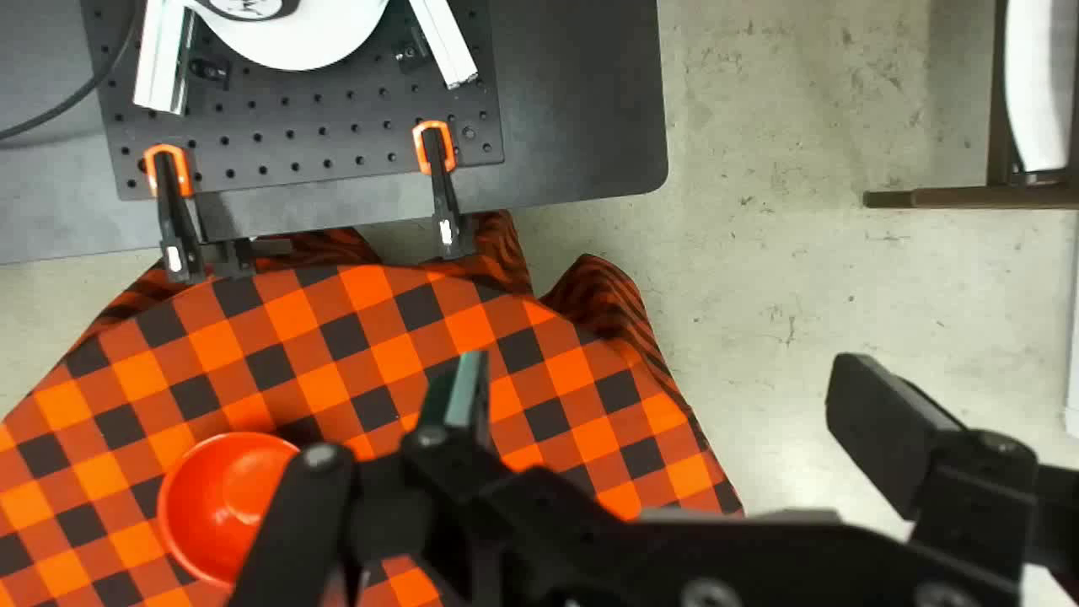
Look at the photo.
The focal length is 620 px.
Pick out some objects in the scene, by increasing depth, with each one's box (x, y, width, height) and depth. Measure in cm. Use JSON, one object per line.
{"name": "black orange clamp", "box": [143, 144, 148, 140], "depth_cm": 47.7}
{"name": "black orange clamp", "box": [412, 121, 63, 139], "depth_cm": 48.9}
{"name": "black perforated metal plate", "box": [83, 0, 421, 200], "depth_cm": 49.6}
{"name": "black table", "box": [0, 0, 668, 263], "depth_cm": 50.9}
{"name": "orange black checkered tablecloth", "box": [0, 213, 740, 394], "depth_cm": 62.6}
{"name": "orange bowl", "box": [158, 432, 140, 156], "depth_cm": 63.1}
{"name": "brown wooden chair", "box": [863, 0, 216, 209], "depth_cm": 100.5}

